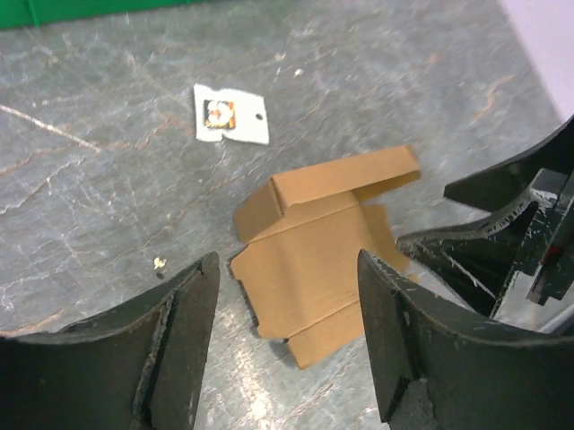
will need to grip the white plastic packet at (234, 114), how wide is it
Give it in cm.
I'd put it at 6.3 cm.
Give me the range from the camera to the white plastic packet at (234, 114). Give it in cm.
Looks like 30.6 cm.
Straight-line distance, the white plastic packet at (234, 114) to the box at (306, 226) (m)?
About 0.116 m apart.
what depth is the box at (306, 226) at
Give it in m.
The camera is 0.313 m from the box at (306, 226).
